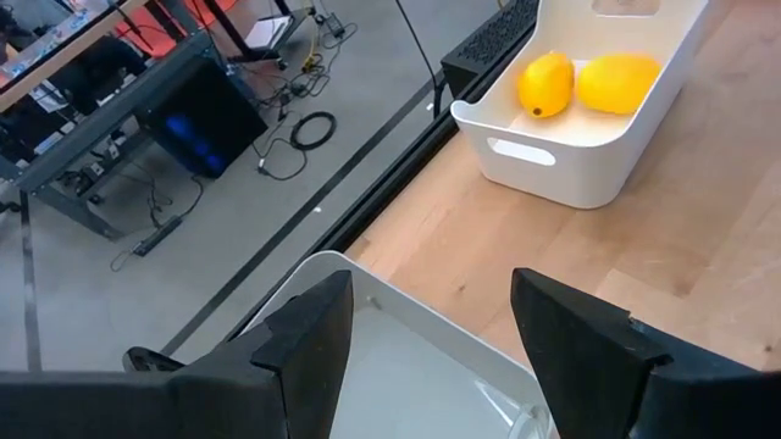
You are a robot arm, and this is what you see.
The width of the lemon at pixel (546,79) is 5.1 cm.
The lemon at pixel (546,79) sits 36.1 cm from the camera.
